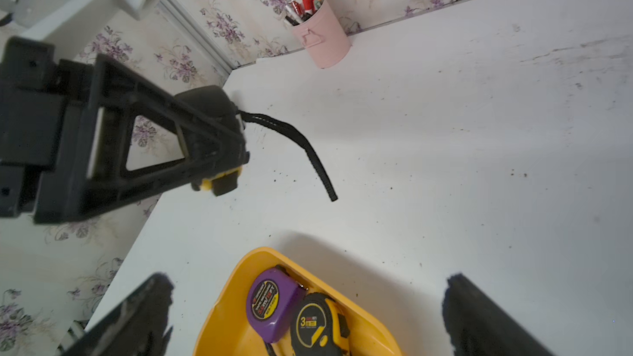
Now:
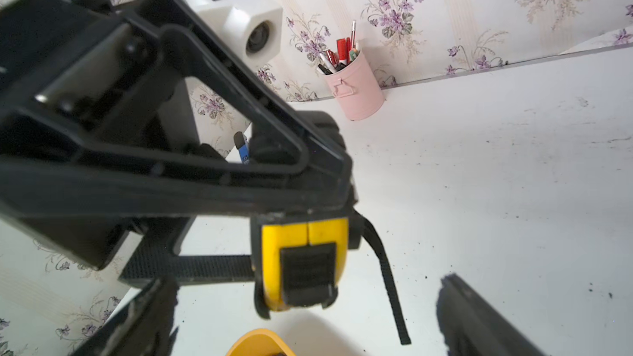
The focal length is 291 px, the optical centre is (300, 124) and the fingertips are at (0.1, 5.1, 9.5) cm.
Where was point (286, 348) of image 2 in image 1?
[282, 256]
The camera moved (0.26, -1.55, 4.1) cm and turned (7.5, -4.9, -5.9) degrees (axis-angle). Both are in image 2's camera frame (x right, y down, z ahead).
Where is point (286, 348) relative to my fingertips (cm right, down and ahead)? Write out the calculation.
Same point in image 1: (282, 256)
Lens distortion: small, but non-square pixels can throw off triangulation
Depth by eye ≈ 28.9 cm
Right of the camera ≈ -1.5 cm
Down from the camera ≈ 20.7 cm
Offset = (right, down, depth) - fingertips = (-1.5, 20.7, 28.9) - (0.1, 5.1, 9.5) = (-1.6, 15.6, 19.4) cm
Between the fingers? no
